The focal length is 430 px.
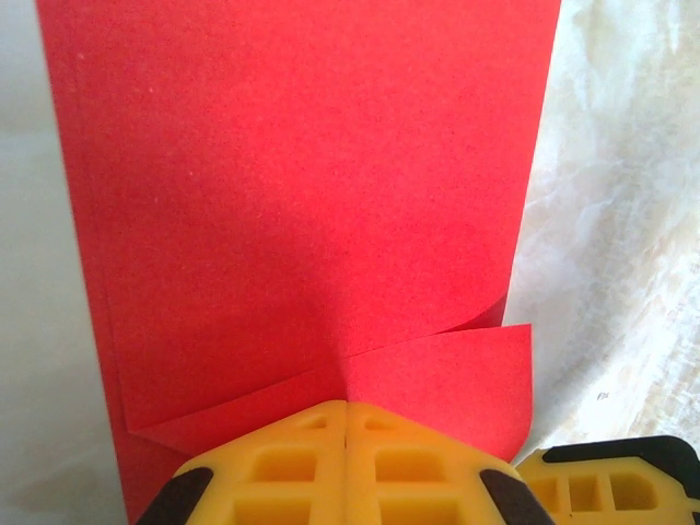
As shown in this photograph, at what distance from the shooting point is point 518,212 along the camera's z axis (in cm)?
11.0

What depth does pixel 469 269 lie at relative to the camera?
106mm

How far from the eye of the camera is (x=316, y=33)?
0.065 meters

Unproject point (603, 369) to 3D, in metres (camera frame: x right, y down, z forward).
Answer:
(0.113, 0.045, 0.186)

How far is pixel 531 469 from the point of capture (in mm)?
118

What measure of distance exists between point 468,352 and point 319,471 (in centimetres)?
6.5

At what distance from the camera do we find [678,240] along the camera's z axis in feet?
0.637

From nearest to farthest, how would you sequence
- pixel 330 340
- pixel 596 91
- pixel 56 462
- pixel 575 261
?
pixel 56 462
pixel 330 340
pixel 596 91
pixel 575 261

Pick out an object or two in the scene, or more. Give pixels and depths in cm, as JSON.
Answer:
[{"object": "red sheet", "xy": [306, 197], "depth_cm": 7.3}]

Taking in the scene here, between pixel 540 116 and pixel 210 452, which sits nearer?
pixel 210 452

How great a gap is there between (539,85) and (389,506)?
0.094 meters

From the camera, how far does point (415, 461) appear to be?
72 millimetres

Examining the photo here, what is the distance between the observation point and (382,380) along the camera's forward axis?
0.323 ft

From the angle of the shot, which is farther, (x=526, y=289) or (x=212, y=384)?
(x=526, y=289)

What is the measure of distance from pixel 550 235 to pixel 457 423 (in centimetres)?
6.0

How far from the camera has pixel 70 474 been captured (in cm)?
6.3

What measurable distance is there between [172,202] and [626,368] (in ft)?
0.736

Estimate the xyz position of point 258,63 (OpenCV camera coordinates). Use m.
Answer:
(-0.012, -0.029, 0.062)
